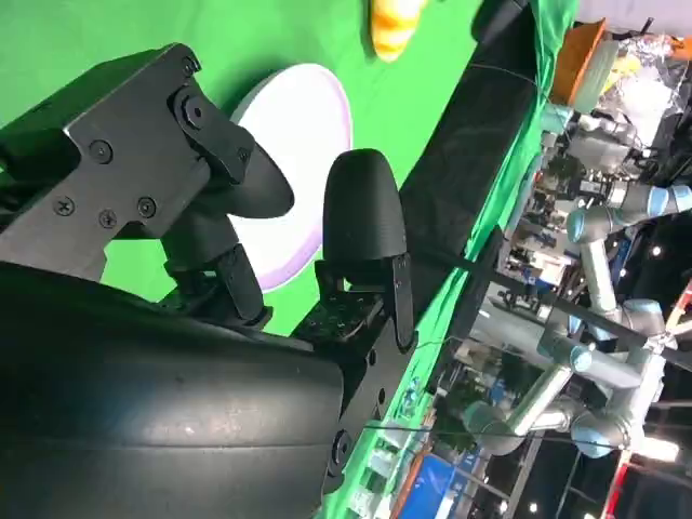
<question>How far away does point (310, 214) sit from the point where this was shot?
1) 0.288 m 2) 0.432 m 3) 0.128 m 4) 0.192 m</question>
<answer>2)</answer>
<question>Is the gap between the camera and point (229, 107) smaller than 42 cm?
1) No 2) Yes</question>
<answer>2)</answer>
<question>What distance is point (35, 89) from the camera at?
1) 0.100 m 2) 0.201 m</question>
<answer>2)</answer>
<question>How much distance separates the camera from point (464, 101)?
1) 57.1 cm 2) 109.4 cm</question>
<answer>2)</answer>
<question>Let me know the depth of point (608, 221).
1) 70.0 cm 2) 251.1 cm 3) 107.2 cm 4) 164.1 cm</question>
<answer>3)</answer>
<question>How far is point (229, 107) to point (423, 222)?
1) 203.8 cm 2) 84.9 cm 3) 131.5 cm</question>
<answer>2)</answer>
